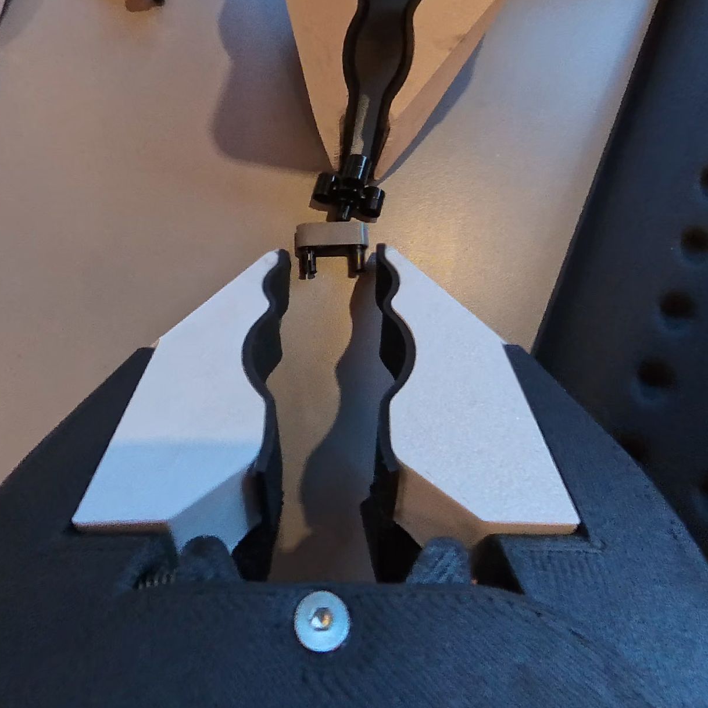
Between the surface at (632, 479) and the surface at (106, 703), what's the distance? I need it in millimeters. About 71mm, straight-line.
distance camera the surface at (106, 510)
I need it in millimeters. Estimated at 67mm.
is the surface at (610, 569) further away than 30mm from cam yes
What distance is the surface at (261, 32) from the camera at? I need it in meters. The depth is 0.157m.
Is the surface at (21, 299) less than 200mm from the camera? yes
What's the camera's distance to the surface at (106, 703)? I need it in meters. It's 0.049m away.
